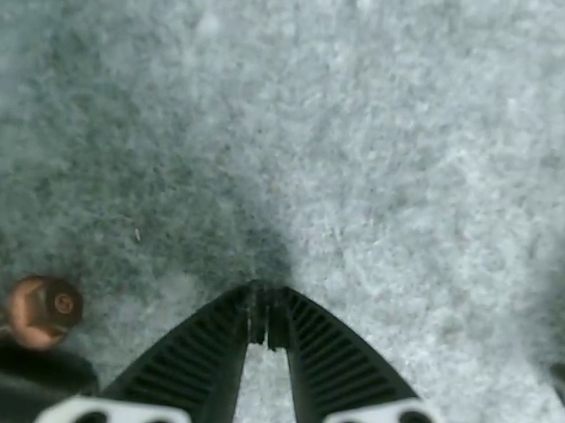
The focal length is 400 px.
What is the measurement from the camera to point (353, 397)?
0.087 m

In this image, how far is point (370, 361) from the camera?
0.305ft

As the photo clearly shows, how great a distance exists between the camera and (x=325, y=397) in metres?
0.088

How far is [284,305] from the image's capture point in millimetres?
117

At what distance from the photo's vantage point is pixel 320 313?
0.109 m

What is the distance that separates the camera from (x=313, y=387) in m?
0.091

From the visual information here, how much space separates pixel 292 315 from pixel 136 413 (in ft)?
0.151

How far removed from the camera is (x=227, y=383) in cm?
9.8

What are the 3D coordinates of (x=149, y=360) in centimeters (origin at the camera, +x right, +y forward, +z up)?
(-3.0, 9.4, -3.4)

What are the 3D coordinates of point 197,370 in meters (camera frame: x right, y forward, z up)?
(-0.020, 0.094, -0.037)

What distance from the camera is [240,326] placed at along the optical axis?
0.112m

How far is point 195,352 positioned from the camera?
3.88 inches

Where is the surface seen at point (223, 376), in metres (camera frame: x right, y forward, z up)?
(-0.014, 0.096, -0.039)

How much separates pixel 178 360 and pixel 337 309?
9.0 cm
